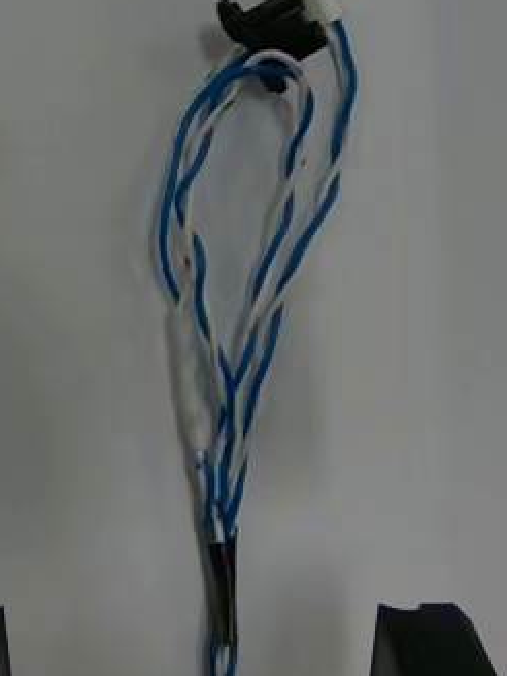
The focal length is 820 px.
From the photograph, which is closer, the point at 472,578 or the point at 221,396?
the point at 221,396

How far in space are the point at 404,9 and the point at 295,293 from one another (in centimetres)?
4.3

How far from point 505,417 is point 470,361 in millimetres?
12

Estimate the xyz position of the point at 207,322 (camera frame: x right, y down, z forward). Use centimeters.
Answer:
(-0.7, -0.2, 11.9)

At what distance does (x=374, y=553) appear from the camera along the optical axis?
0.449 ft

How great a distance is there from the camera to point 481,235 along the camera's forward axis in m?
0.124

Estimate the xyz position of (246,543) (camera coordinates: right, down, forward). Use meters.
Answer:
(-0.001, 0.031, 0.131)

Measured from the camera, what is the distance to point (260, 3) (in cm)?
10.6

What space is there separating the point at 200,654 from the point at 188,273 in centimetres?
6.2

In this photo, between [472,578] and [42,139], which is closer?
[42,139]

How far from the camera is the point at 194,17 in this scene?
105mm

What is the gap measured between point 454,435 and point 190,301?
48mm

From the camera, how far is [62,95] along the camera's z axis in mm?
104

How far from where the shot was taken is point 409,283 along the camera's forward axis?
4.89 inches

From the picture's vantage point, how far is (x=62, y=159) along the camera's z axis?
0.107 meters

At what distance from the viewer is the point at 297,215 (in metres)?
0.117

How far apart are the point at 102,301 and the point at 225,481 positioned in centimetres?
3.4

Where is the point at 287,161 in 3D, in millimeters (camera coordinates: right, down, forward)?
(5, -25, 114)

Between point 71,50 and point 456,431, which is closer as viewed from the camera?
point 71,50

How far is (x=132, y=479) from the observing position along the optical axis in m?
0.124

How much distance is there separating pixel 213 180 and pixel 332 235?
2.0 centimetres
